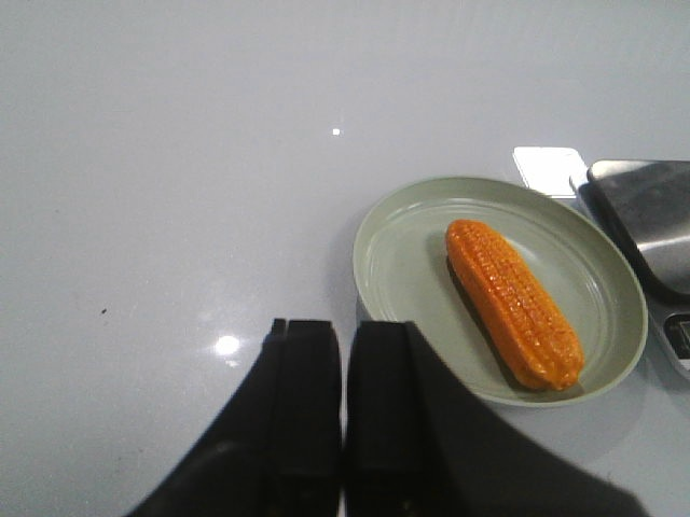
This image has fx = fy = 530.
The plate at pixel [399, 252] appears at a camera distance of 39cm.
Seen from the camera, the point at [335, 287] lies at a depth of 37cm.
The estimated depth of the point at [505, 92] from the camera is 58cm.
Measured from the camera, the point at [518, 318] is 32cm away.
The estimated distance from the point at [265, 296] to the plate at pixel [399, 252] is 10cm.
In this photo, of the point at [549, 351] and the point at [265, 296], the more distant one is the point at [265, 296].
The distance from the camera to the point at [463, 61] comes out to 62cm.
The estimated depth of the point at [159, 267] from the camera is 37cm.
